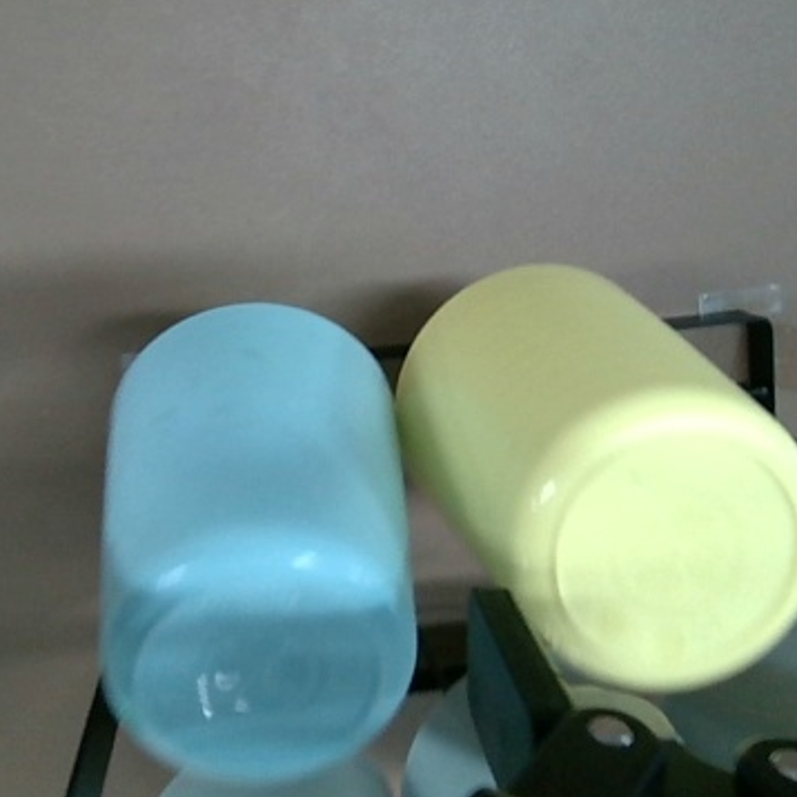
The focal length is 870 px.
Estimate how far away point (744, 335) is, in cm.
31.4
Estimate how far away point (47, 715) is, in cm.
32.5
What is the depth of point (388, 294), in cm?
30.8
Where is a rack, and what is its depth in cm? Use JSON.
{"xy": [746, 330], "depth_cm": 31.4}
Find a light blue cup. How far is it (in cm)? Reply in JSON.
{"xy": [259, 571], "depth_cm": 15.7}
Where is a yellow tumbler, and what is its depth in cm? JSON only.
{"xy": [620, 481], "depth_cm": 15.5}
